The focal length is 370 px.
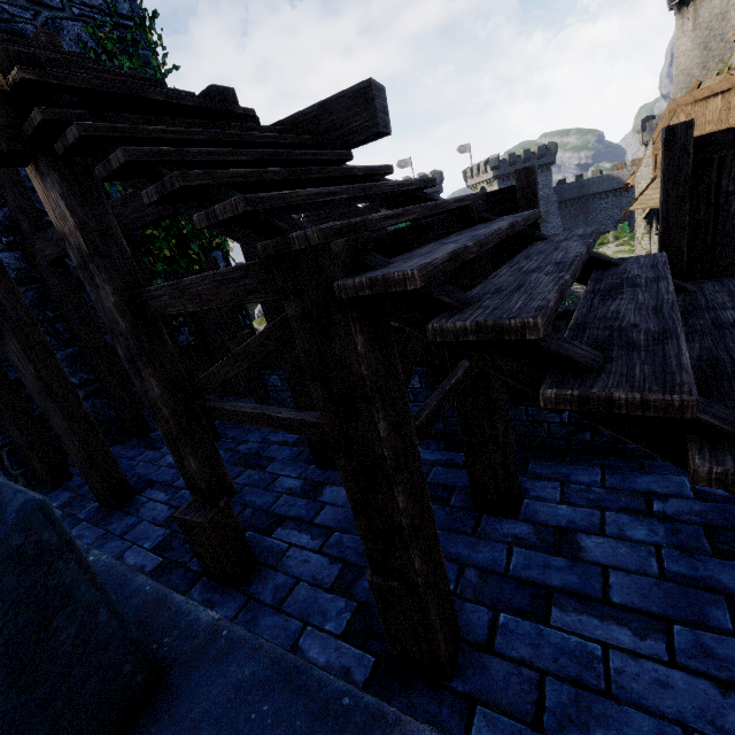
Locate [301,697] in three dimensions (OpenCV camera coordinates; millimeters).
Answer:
(-246, 1230, 1369)

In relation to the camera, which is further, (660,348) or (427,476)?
(427,476)

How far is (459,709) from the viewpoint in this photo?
81.8 inches

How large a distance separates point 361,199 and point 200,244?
7.47m

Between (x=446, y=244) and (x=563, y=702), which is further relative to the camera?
(x=563, y=702)

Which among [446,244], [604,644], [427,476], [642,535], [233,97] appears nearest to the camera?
[446,244]

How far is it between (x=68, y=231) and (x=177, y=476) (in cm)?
382

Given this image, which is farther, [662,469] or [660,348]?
[662,469]

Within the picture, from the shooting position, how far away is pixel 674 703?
6.17 ft

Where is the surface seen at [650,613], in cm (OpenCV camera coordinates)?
(177, 154, 229)

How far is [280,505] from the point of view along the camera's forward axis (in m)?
4.08

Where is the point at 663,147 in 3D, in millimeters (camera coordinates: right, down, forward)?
(2020, -1502, 2510)

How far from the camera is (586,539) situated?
9.35 feet

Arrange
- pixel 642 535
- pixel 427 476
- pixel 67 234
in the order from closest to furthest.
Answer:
pixel 67 234 → pixel 642 535 → pixel 427 476

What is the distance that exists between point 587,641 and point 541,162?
72.6 metres

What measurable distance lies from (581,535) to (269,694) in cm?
254

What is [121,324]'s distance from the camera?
2.59m

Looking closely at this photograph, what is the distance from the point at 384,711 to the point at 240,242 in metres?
1.93

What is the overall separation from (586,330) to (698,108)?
21917mm

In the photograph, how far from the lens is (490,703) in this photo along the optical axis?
2061 mm

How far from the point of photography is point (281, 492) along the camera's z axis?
4.35 metres

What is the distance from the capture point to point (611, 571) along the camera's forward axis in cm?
257

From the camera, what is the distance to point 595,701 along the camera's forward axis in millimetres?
1953
